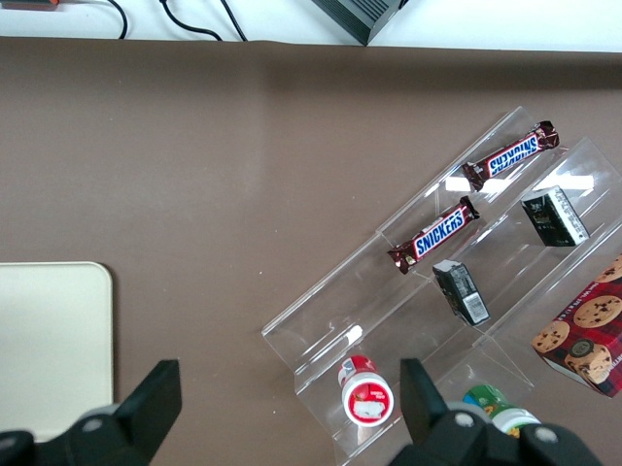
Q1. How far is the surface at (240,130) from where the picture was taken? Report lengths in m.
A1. I'd say 0.604 metres.

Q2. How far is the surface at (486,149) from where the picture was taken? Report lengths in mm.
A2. The depth is 614 millimetres.

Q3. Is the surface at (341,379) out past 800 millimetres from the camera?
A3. No.

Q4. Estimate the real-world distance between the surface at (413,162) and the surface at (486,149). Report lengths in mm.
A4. About 117 millimetres, straight-line.

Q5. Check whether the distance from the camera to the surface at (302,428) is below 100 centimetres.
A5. Yes.

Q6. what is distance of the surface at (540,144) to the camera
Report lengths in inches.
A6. It's about 21.8 inches away.

